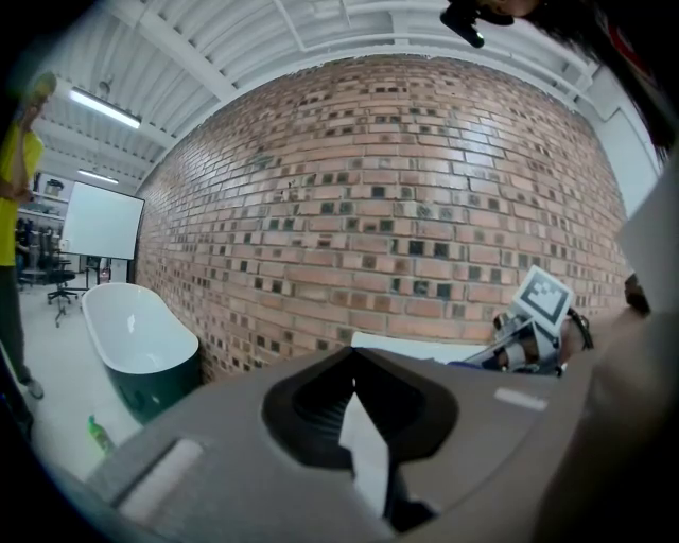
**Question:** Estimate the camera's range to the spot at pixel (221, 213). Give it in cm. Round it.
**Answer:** 68 cm

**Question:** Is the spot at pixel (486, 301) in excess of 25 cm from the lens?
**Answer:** yes

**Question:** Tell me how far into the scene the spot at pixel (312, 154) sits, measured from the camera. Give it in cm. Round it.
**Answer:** 56 cm

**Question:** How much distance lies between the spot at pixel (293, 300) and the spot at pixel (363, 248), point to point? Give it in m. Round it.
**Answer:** 0.31 m

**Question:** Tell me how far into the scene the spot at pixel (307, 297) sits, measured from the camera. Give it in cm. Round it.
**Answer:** 54 cm

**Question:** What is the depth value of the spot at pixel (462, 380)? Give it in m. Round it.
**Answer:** 0.05 m

